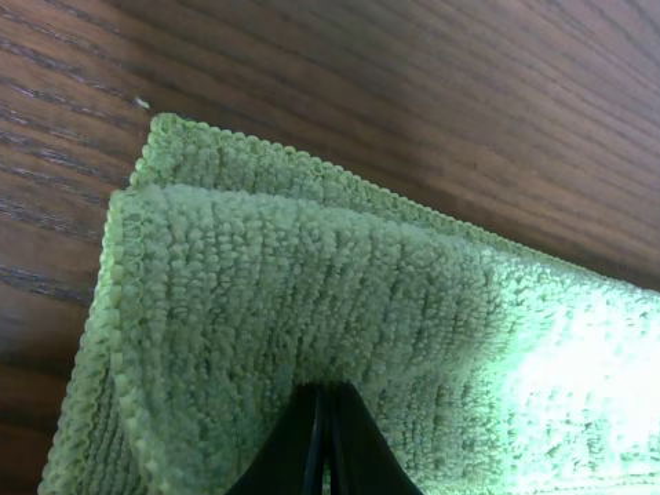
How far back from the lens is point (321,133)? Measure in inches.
Point (321,133) sits 4.2 inches from the camera.
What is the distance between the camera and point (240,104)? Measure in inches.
Looking through the camera, point (240,104) is about 3.8 inches away.
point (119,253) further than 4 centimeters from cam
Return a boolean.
True
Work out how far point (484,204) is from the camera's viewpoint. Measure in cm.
From the viewpoint of this photo, point (484,204) is 13.0 centimeters away.
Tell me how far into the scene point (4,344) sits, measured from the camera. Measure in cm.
The camera is separated from point (4,344) by 7.5 centimeters.
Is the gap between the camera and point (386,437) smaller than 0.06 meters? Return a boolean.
False
